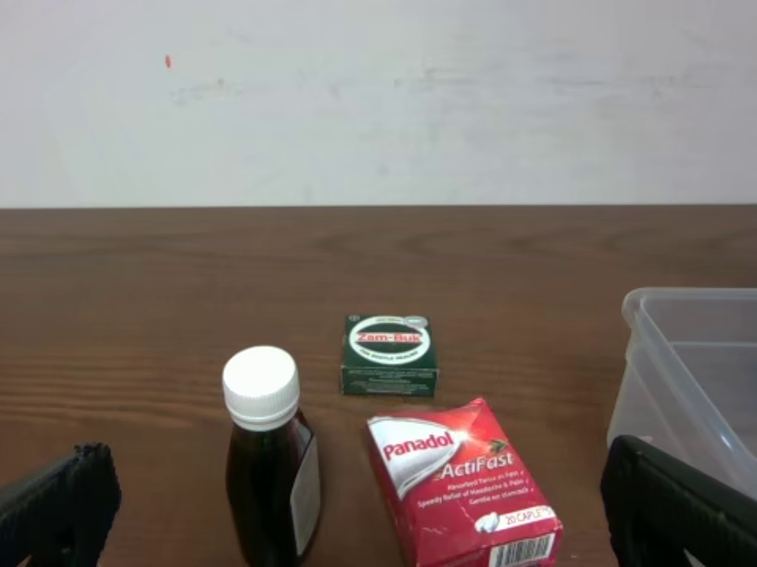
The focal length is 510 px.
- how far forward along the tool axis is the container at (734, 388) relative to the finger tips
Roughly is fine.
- 0.16 m.
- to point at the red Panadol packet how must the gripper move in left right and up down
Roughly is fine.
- Right by 0.06 m, then down by 0.12 m.
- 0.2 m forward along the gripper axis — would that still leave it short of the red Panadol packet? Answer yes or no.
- No.
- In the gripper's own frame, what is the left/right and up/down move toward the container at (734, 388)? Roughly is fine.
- Right by 0.21 m, then down by 0.10 m.
